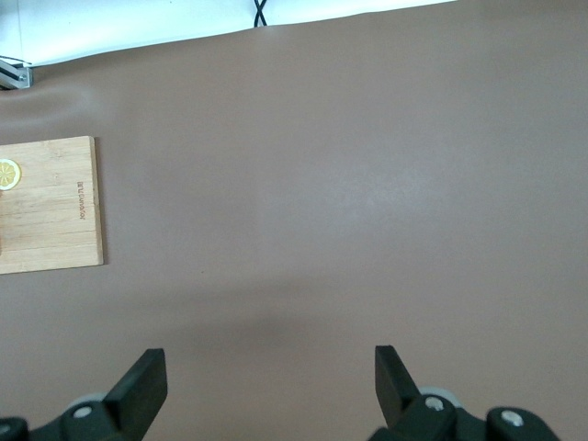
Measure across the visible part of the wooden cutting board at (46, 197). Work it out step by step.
Physical size ≈ 23.7 cm
Endpoints: (43, 141), (51, 268)
Apparent size = √((51 - 43)² + (268 - 141)²) = 127 px
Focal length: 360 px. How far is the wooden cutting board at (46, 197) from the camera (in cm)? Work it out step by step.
Distance = focal length · physical size / apparent size = 360 · 23.7 / 127 = 67.2 cm
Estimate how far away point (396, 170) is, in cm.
62.1
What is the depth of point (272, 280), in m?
0.631
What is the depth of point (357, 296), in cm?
61.9
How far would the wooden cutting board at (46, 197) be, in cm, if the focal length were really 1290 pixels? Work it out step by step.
Distance = focal length · physical size / apparent size = 1290 · 23.7 / 127 = 240.7 cm
